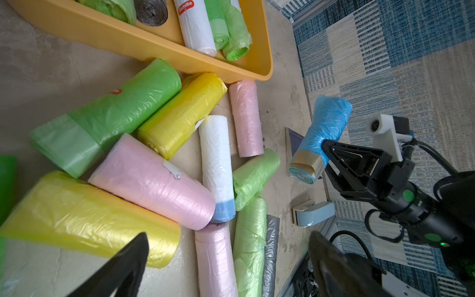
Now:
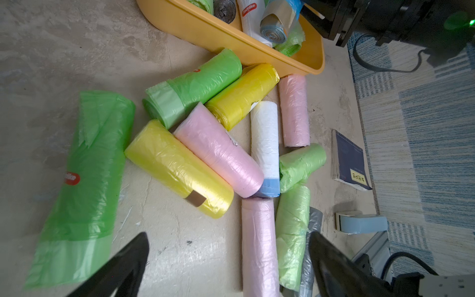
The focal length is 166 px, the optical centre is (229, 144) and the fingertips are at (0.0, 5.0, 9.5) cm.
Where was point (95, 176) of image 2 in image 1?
out of view
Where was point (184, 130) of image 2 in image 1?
[104, 176]
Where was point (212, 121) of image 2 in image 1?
[144, 155]
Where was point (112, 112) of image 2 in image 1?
out of view
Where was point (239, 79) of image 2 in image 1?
[178, 95]
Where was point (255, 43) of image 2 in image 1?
[193, 55]
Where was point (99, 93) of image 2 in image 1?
out of view
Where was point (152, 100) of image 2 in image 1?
[43, 147]
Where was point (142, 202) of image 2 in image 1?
[53, 278]
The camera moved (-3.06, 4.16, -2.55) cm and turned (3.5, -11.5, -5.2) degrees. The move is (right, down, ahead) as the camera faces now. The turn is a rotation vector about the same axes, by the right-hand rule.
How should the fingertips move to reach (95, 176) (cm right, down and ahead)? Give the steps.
In image 1: out of view, so can't triangulate
Depth by eye ≈ 13.5 cm
Right of the camera = (x - centre x) · depth / focal length = (95 - 229) · 13.5 / 166 = -10.9 cm
Down from the camera = (y - centre y) · depth / focal length = (176 - 144) · 13.5 / 166 = 2.6 cm
Offset = (right, down, depth) - fingertips = (-10.9, 2.6, 13.5) - (0.0, 5.0, 9.5) = (-10.9, -2.4, 4.0) cm
Would the fingertips close on that exact spot? no
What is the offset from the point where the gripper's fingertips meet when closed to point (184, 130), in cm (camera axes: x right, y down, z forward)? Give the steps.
In image 1: (104, 176)
Lens distortion: small
Corrected for the turn = (104, 176) rotated by (-3.5, 11.5, 5.2) degrees = (146, 173)
Parallax in y = 173 - 130 = 43 px
Pixels from centre = 173 - 144 = 29 px
Depth = (focal length · move down - pixels from centre · move ahead) / parallax = (166 · 4.16 - 29 · (-2.55)) / 43 = (690.56 - (-73.95)) / 43 = 764.51 / 43 = 17.8 cm
Right of the camera ≈ -4.8 cm
Down from the camera ≈ -1.3 cm
Offset = (right, down, depth) - fingertips = (-4.8, -1.3, 17.8) - (0.0, 5.0, 9.5) = (-4.8, -6.3, 8.3) cm
Would the fingertips close on that exact spot? no
